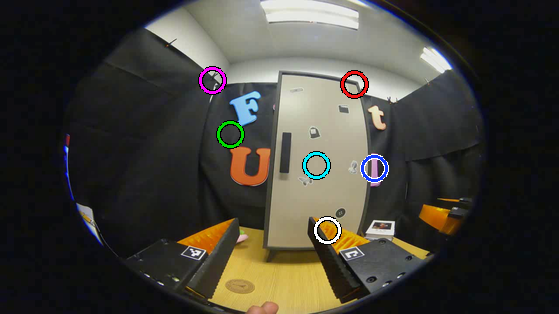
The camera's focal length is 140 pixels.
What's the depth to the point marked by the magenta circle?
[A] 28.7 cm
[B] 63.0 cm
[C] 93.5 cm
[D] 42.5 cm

C

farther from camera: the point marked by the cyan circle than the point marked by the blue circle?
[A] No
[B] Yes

A

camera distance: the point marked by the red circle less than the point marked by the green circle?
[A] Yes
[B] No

A

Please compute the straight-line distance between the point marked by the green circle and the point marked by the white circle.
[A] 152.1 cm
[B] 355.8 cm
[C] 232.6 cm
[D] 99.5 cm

D

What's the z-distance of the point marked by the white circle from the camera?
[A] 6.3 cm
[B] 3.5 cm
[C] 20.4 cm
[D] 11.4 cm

D

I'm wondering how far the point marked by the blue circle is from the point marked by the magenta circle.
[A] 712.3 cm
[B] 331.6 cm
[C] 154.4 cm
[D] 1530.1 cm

C

